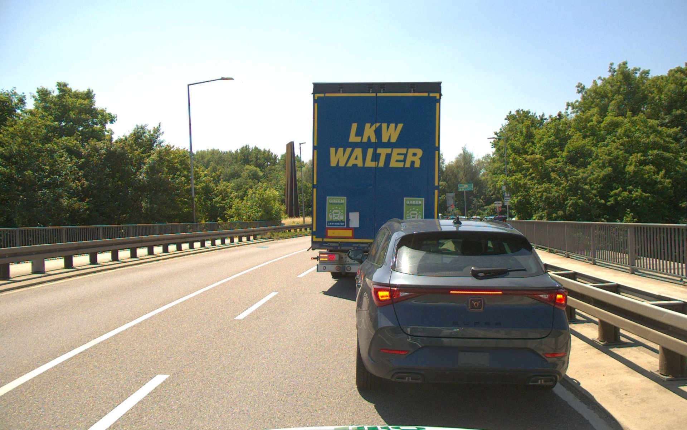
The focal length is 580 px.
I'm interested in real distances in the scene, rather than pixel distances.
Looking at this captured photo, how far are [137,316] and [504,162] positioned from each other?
55.9 meters

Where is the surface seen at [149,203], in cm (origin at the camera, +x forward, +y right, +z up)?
(3086, -1066, 40)

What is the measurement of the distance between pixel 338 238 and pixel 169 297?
3413 millimetres

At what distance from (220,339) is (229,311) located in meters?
2.08

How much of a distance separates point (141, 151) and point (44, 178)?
519cm

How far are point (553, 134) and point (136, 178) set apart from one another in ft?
113

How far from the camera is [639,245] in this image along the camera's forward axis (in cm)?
1161

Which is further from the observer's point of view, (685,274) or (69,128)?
(69,128)

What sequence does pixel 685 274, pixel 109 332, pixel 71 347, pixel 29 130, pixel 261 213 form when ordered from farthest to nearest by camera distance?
pixel 261 213 > pixel 29 130 > pixel 685 274 > pixel 109 332 > pixel 71 347

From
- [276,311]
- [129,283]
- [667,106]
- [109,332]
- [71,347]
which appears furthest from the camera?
[667,106]

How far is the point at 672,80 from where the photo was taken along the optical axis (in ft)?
201

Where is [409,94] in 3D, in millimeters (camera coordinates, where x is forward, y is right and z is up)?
(11465, 1208, 2203)

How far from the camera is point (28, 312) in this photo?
8889mm

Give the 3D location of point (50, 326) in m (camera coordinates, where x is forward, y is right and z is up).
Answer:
(7.65, -3.95, -1.45)

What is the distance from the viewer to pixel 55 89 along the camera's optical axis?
109 ft

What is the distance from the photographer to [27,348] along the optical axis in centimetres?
660

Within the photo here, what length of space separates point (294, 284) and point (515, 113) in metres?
62.9

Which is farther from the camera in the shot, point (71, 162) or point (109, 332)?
point (71, 162)

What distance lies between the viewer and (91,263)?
668 inches

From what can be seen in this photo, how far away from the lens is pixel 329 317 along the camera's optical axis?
8.66 metres

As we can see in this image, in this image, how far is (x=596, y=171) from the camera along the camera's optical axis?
44.0 m

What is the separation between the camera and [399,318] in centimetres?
417

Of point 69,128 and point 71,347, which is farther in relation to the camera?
point 69,128
